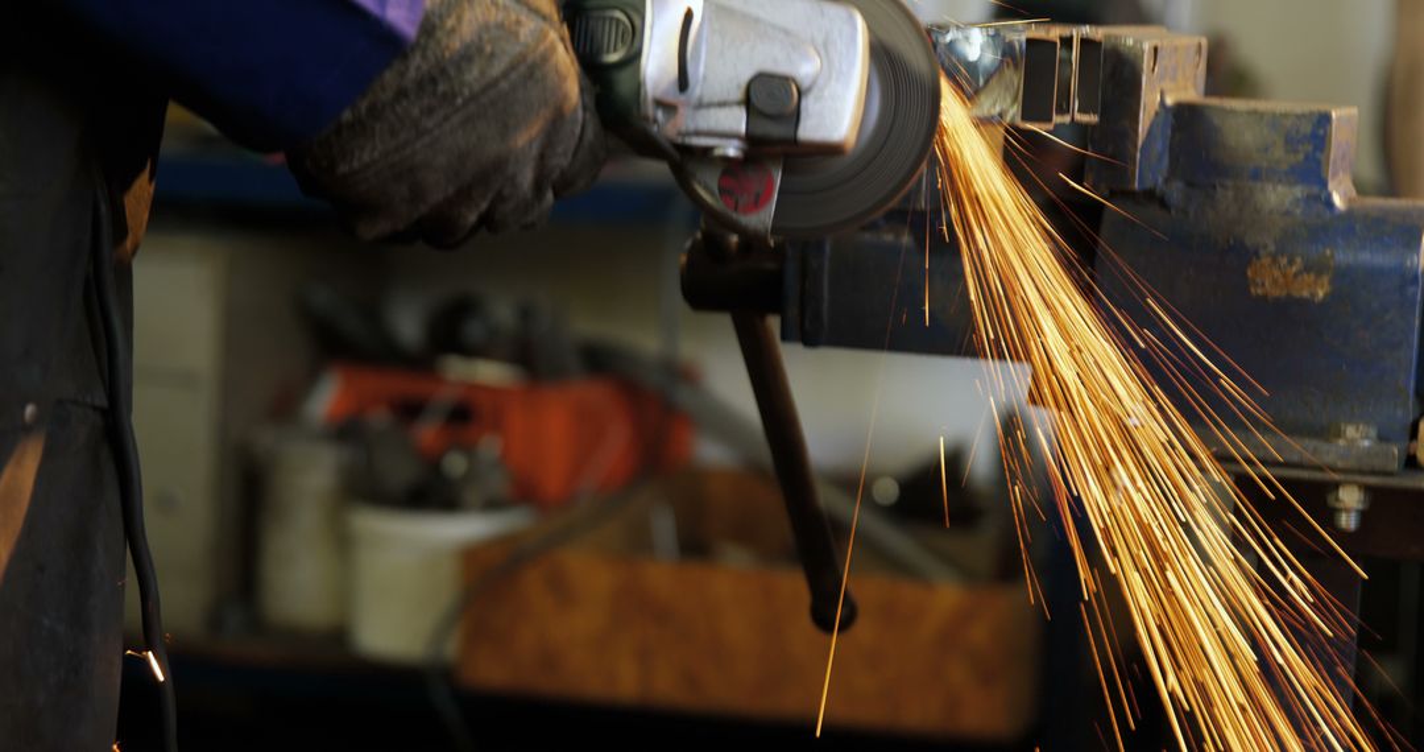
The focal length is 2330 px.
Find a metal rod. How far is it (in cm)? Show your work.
Pixel: (795, 471)
Opposite edges: (746, 312), (843, 628)
Size in the image = sqrt((843 - 746)^2 + (628 - 312)^2) = 331 px
Physical size: about 18.7 cm
Depth = focal length * physical size / size in the image = 2330 * 18.7 / 331 = 131.6 cm
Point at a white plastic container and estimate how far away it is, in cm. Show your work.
Pixel: (302, 534)
Opposite edges: (299, 430), (303, 631)
Size in the image = sqrt((303 - 299)^2 + (631 - 430)^2) = 201 px
Physical size: about 18.4 cm
Depth = focal length * physical size / size in the image = 2330 * 18.4 / 201 = 213.3 cm
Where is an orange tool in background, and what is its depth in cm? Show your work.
Pixel: (522, 426)
Opposite edges: (315, 392), (691, 451)
Size in the image = sqrt((691 - 315)^2 + (451 - 392)^2) = 381 px
Physical size: about 35.5 cm
Depth = focal length * physical size / size in the image = 2330 * 35.5 / 381 = 217.1 cm
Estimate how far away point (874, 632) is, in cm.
191.2
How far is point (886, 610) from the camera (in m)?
1.91
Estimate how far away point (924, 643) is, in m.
1.91
